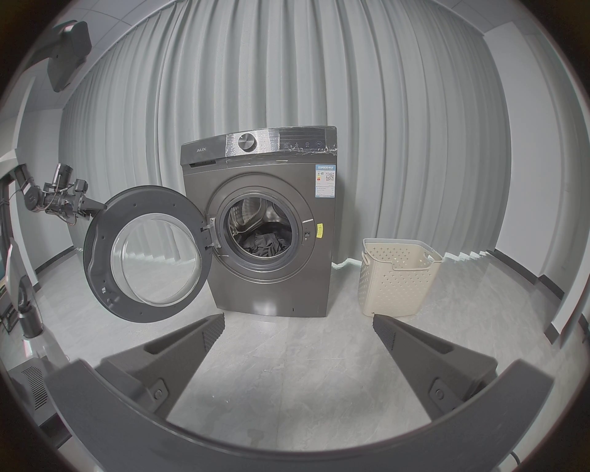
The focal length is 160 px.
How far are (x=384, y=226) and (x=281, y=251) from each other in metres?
0.847

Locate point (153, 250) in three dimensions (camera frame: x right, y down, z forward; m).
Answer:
(-1.429, 0.148, 1.274)

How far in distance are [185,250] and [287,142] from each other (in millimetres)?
1324

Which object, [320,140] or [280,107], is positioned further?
[280,107]

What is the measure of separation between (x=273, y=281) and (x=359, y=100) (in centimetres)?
122.7

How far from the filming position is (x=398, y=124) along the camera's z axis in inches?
32.97

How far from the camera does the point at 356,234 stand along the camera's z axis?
1.190 m

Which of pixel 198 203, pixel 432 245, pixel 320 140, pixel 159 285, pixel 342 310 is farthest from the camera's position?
pixel 432 245

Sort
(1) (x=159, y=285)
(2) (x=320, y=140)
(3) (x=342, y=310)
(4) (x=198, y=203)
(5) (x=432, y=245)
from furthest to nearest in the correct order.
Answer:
1. (5) (x=432, y=245)
2. (1) (x=159, y=285)
3. (3) (x=342, y=310)
4. (4) (x=198, y=203)
5. (2) (x=320, y=140)

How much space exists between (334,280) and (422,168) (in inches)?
41.77

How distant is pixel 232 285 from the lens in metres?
0.717

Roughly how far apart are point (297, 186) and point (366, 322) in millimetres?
735

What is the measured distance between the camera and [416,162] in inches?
36.49

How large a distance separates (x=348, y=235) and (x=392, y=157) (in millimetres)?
652

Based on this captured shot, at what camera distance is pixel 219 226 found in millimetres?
614

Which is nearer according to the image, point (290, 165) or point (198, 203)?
point (290, 165)

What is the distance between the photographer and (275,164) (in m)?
0.505

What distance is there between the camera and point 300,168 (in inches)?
19.88

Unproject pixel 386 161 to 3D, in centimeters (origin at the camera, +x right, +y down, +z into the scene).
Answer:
(63.5, -52.0, 96.6)

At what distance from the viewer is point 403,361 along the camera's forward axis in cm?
6.2

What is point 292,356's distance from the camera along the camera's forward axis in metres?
0.572

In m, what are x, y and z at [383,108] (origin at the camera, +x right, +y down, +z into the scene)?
(0.581, -0.848, 0.798)

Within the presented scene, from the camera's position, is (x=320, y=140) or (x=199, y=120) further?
(x=199, y=120)
